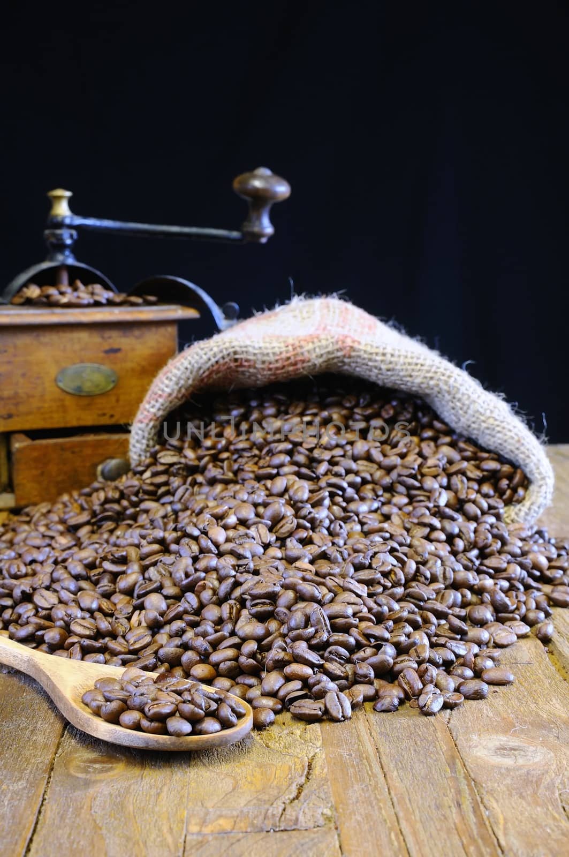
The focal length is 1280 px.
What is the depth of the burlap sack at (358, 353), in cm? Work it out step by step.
Opposite edges: (137, 411), (555, 478)
True span ≈ 22.6 cm
Apparent span = sqrt((555 - 137)^2 + (478 - 411)^2) = 423 px
Depth = focal length * true span / apparent span = 1280 * 22.6 / 423 = 68.4 cm
